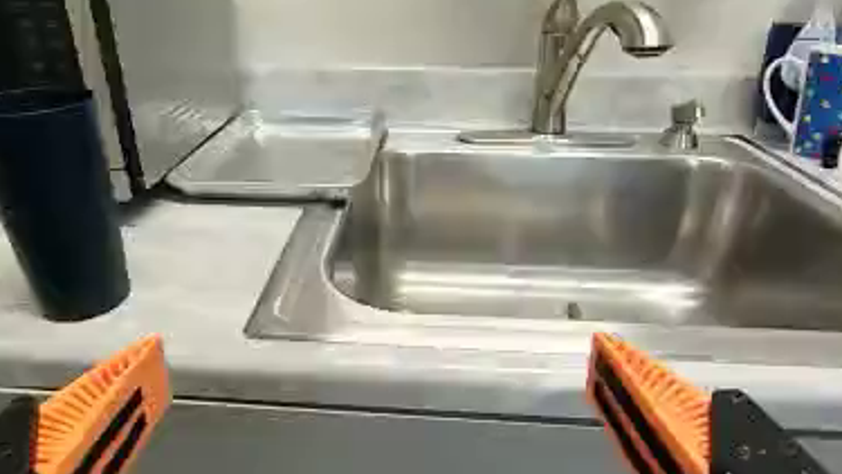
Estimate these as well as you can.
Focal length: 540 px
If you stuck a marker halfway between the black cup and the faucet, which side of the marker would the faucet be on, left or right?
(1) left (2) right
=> (2) right
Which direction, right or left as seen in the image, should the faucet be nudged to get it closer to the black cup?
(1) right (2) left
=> (2) left
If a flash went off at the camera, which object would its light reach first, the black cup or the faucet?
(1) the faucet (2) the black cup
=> (2) the black cup
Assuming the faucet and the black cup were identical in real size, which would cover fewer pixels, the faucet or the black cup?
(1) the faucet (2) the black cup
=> (1) the faucet
